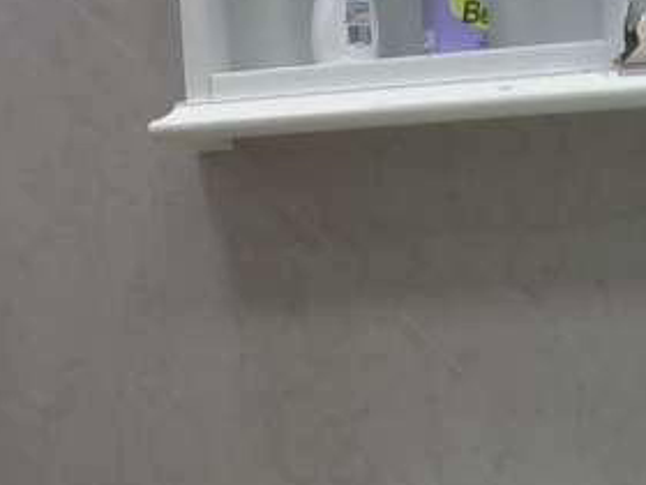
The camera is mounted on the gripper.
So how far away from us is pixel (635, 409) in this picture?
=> ~68.2 cm
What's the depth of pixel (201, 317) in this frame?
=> ~71.3 cm
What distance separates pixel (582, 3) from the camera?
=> ~68.4 cm
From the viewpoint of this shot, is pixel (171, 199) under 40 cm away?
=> No
